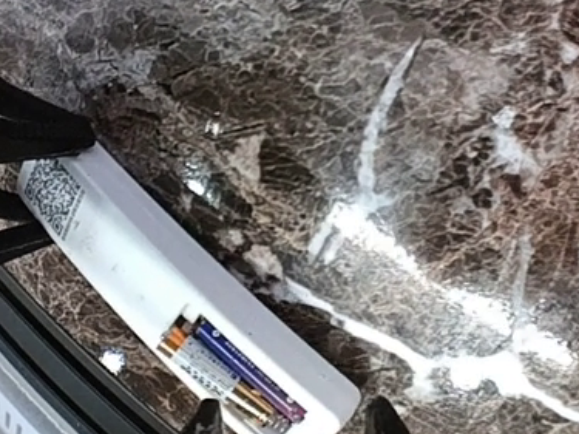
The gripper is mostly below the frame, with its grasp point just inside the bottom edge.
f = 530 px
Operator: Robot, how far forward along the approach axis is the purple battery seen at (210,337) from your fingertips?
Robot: 2.1 in.
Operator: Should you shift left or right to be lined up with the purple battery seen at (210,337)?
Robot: Left.
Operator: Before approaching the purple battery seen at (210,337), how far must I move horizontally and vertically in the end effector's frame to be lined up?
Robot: Left by 1.0 in / down by 1.2 in.
